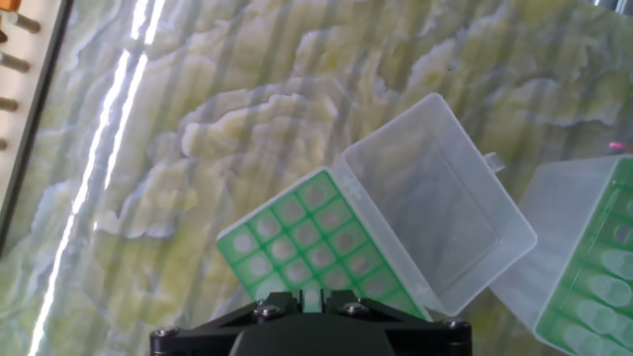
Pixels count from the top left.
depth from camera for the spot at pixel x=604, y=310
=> Approximately 25.9 centimetres.
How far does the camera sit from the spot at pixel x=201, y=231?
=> Its depth is about 41.8 centimetres.
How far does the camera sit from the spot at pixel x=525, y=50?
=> 39.9 centimetres.
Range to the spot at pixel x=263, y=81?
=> Roughly 41.3 centimetres.
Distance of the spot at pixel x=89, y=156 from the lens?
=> 42.3 centimetres.
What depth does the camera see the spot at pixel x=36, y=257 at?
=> Approximately 42.8 centimetres.
